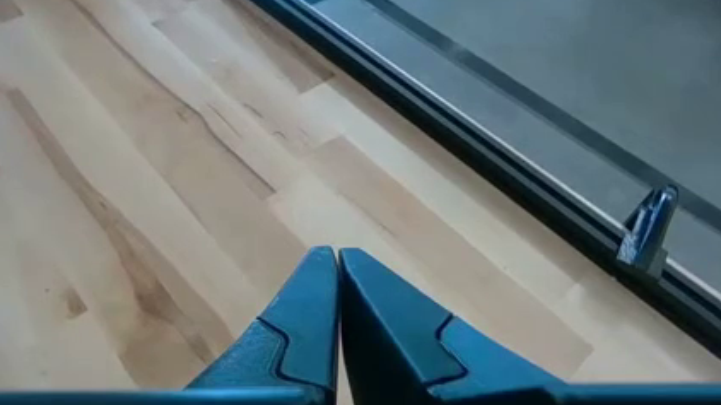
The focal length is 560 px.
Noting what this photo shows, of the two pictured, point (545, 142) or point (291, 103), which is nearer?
point (291, 103)

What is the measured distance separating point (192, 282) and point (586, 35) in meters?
2.039

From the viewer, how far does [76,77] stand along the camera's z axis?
44.0 centimetres

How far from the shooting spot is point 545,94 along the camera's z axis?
1821 mm

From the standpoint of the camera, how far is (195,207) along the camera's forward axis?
375mm

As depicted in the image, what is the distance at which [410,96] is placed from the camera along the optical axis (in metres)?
0.447

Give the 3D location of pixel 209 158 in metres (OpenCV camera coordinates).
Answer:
(-0.114, -0.033, 0.403)

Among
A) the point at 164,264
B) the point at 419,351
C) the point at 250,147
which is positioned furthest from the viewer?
the point at 250,147

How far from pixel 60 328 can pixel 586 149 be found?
161.9 cm

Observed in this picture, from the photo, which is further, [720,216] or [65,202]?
[720,216]

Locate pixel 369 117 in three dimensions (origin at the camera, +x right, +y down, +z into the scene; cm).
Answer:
(0.6, -6.9, 44.9)

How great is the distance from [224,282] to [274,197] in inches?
2.95

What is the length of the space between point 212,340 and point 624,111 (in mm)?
1777

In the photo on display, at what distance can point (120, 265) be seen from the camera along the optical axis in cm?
33.9

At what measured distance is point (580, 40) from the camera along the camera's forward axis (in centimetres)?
202.3

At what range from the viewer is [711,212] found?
1585mm

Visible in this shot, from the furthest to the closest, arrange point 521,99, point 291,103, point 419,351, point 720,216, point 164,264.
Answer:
1. point 521,99
2. point 720,216
3. point 291,103
4. point 164,264
5. point 419,351

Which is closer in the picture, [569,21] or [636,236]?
[636,236]

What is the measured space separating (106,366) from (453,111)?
304mm

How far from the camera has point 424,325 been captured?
0.075m

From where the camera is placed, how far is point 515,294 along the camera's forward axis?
0.364 m

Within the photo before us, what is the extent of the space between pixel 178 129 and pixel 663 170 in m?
1.595

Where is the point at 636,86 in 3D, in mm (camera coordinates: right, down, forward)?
(887, -380, 1892)
